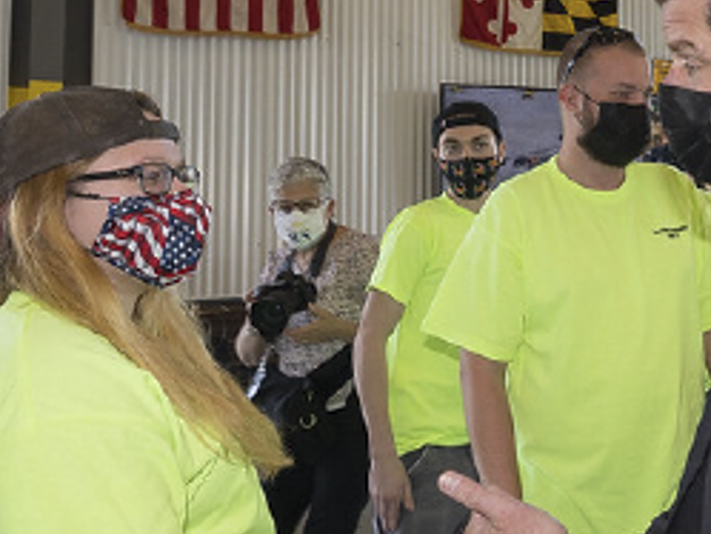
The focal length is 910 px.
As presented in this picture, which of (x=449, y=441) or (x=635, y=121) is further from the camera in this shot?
(x=449, y=441)

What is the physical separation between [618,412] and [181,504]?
1163mm

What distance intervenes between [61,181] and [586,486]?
1261 millimetres

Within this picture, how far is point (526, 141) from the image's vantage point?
734 centimetres

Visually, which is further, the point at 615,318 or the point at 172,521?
the point at 615,318

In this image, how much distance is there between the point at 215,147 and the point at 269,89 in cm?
59

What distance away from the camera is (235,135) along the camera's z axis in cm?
686

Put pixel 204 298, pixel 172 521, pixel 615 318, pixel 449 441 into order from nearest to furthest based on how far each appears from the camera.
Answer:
pixel 172 521, pixel 615 318, pixel 449 441, pixel 204 298

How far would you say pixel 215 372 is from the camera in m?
1.38

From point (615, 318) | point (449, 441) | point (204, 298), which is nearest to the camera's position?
point (615, 318)

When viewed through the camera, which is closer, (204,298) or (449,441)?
(449,441)

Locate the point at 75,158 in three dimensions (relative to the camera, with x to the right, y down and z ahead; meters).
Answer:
(-0.36, -0.14, 1.31)

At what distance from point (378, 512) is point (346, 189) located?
4763 mm

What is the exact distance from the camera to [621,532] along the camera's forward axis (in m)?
1.95

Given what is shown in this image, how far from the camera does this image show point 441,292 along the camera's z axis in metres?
2.16

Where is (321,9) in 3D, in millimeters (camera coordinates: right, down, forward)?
(-227, -1939, 7104)

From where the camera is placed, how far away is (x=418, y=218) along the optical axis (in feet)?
9.47

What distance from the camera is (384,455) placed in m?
2.58

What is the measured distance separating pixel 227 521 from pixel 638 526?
3.67 ft

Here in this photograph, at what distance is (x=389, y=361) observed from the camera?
2870 mm

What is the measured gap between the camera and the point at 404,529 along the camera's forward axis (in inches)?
99.6

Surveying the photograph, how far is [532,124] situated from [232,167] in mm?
2402

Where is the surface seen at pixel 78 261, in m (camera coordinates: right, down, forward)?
(-0.35, -0.01, 1.26)
